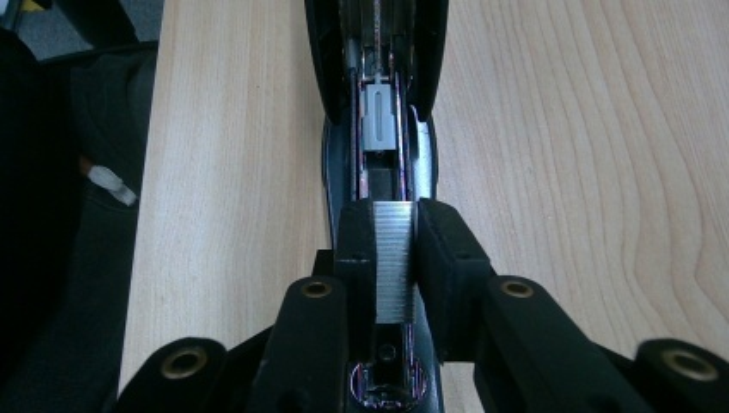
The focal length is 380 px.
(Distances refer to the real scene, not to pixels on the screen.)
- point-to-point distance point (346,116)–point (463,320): 10.5 cm
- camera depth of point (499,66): 19.8 cm
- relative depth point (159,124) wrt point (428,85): 5.4 cm
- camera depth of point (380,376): 10.6 cm
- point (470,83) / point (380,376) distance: 15.3 cm
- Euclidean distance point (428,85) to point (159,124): 14.3 cm
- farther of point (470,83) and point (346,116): point (470,83)
